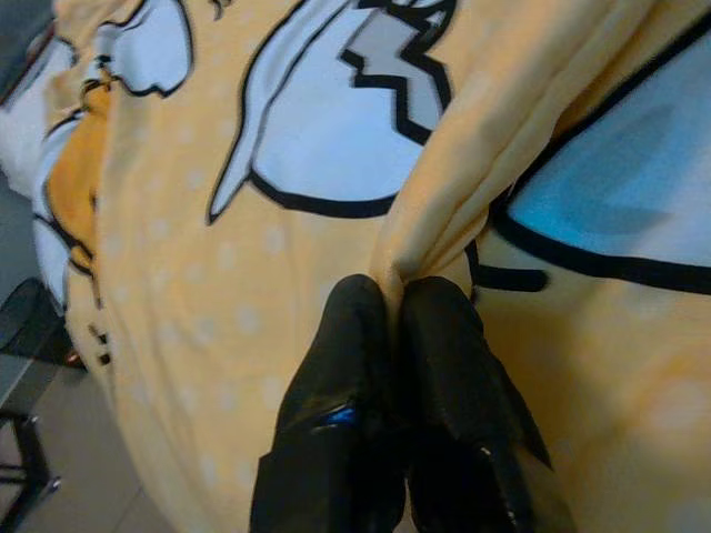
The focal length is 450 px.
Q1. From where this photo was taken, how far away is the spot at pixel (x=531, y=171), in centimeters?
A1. 10.8 centimeters.

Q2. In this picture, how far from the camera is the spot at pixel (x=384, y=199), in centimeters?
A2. 13.1 centimeters.

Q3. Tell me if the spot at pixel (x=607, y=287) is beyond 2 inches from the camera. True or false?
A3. True.

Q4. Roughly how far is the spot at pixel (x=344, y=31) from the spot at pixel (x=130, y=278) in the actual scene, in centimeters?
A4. 15.3 centimeters.

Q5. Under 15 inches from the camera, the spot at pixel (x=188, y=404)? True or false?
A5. True.

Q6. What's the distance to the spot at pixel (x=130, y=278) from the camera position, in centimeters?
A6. 22.2 centimeters.

